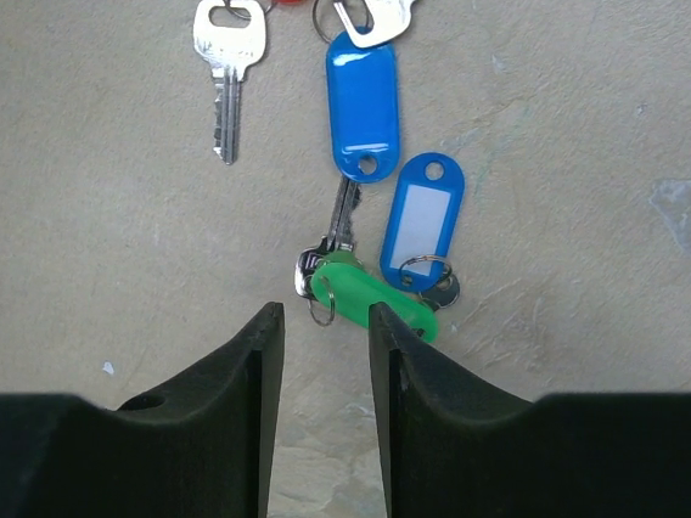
Based on the image, should the gripper go left or right to approach the blue tag at (x=360, y=73)? right
Relative to the silver key at (x=230, y=51), is the gripper positioned on the left or the right in this image? right
Will the fingertips stop short of the silver key at (x=230, y=51) if the gripper is pushed forward 4 cm? yes
